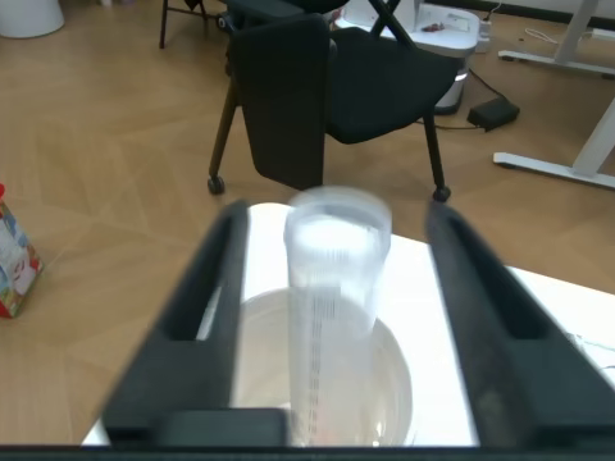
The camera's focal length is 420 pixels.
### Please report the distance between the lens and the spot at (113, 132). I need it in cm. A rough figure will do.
Depth: 159 centimetres.

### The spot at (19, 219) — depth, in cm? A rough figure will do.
Roughly 126 centimetres from the viewpoint.

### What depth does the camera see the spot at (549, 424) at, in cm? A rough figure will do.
About 8 centimetres.

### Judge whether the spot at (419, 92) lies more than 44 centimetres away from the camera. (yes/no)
Yes

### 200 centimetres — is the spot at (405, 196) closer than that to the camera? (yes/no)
Yes

